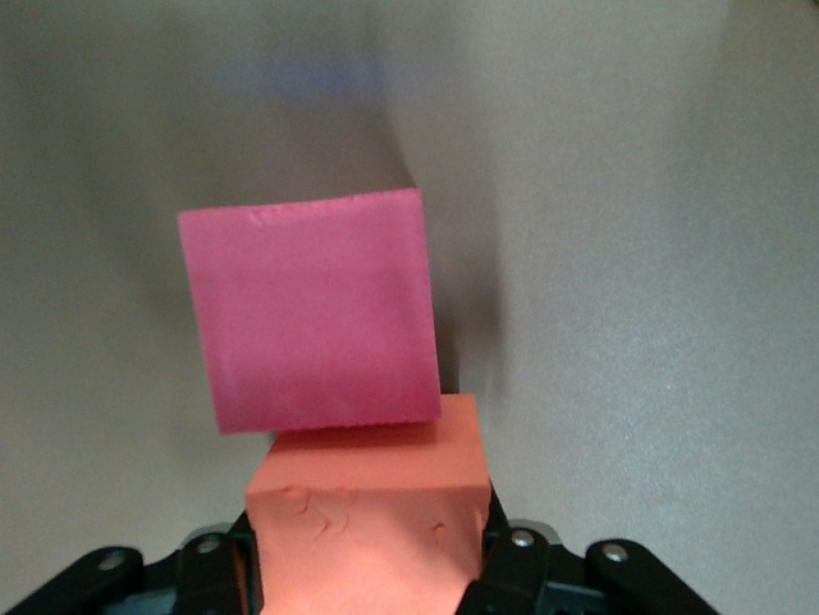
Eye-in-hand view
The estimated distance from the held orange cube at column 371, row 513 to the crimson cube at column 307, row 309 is 5.2 cm.
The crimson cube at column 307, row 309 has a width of 5.9 cm.
